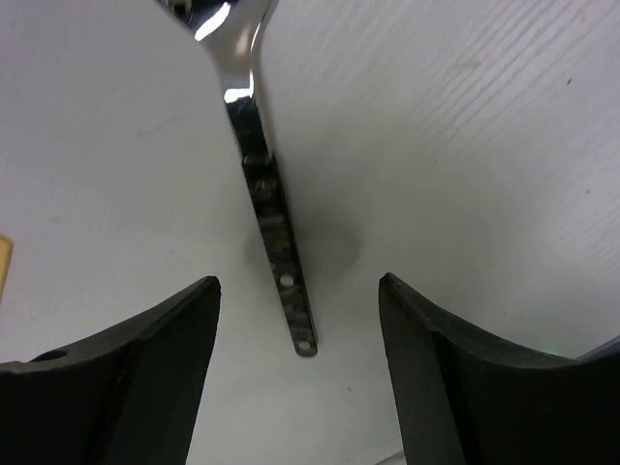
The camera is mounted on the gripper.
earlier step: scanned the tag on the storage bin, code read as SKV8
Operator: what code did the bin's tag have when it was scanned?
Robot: the bin's tag code was SKV8.
Operator: Can you tell how far the dark-handled silver utensil at [276, 232] is from the camera? No need to be exact. Tell me briefly.
Robot: Depth: 16 cm.
Operator: In this image, which is closer: pixel [301, 266] or pixel [559, 55]? Tell me briefly.
Robot: Pixel [559, 55].
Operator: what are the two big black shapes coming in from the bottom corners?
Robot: they're the fingers of the gripper.
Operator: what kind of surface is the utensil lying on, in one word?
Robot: table
Operator: Tell me the distance from the viewpoint to pixel [412, 159]. No need to be exact. Tell me briefly.
Robot: Looks like 14 cm.
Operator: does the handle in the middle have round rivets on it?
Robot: yes, there are round rivets along the handle.
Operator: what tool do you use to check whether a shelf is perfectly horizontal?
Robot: a spirit level
